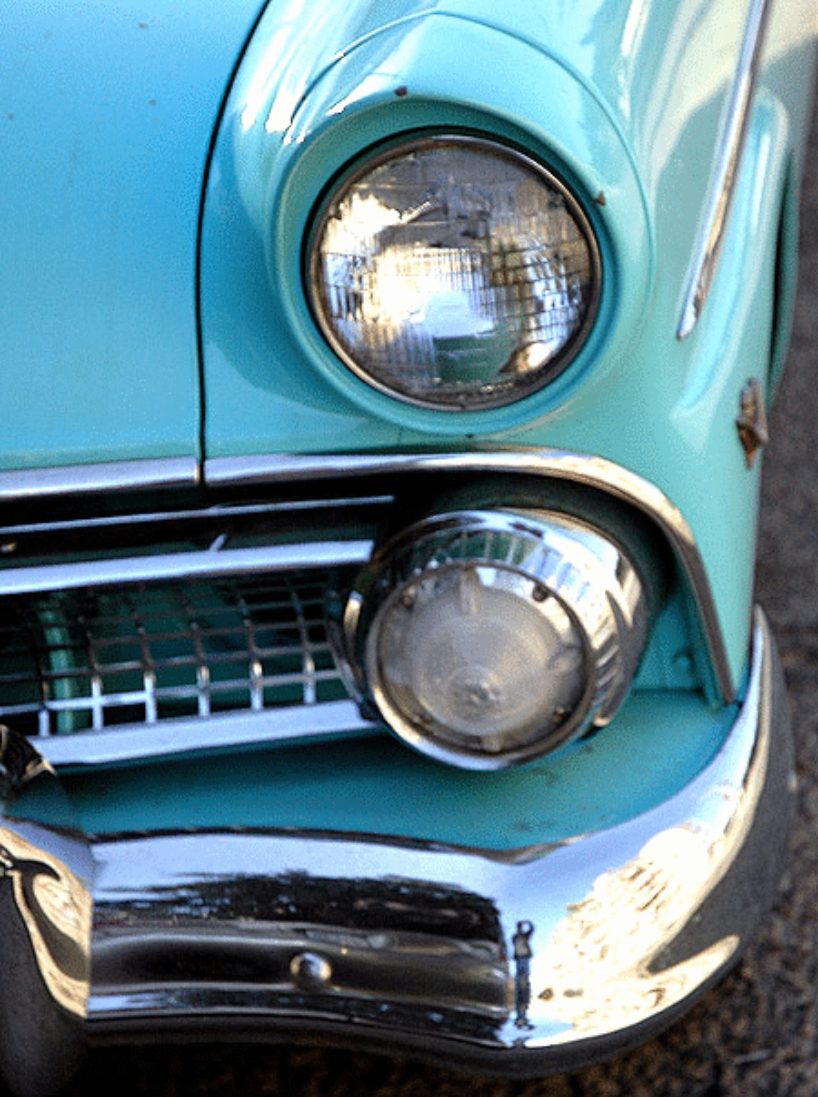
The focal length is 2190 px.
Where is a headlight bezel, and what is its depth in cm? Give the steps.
Position in the image: (498, 153)
Edge pixels: (357, 157), (557, 378)
Span in pixels = sqrt((557 - 357)**2 + (378 - 157)**2) = 298 px
True span ~ 17.7 cm
Depth = focal length * true span / span in pixels = 2190 * 17.7 / 298 = 130.1 cm
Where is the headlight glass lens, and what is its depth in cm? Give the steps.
Position in the image: (455, 275)
Edge pixels: (313, 246), (593, 300)
Span in pixels = sqrt((593 - 313)**2 + (300 - 246)**2) = 285 px
True span ~ 17.2 cm
Depth = focal length * true span / span in pixels = 2190 * 17.2 / 285 = 132.2 cm
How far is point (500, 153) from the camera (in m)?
1.290
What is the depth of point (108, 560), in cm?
141.1
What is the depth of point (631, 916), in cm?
138.4
